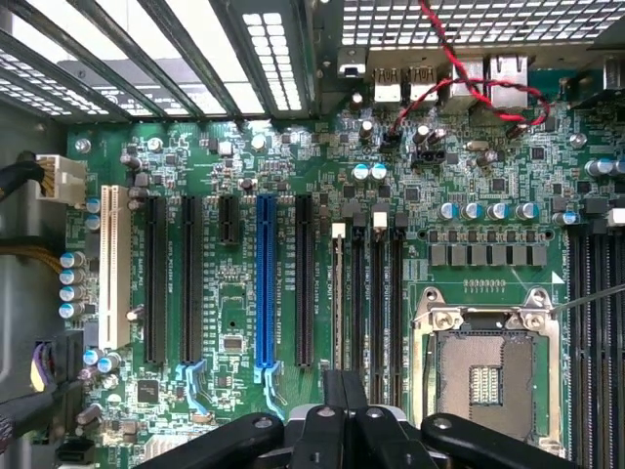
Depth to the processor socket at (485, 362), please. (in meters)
I'd say 0.201 meters.

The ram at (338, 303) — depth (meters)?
0.206 meters.

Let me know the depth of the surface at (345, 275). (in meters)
Depth: 0.207 meters.

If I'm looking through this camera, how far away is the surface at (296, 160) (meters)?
Around 0.211 meters.

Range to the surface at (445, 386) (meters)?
It's about 0.202 meters away.

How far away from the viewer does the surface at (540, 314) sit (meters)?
That's 0.199 meters.

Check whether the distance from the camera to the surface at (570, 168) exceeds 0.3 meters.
No.

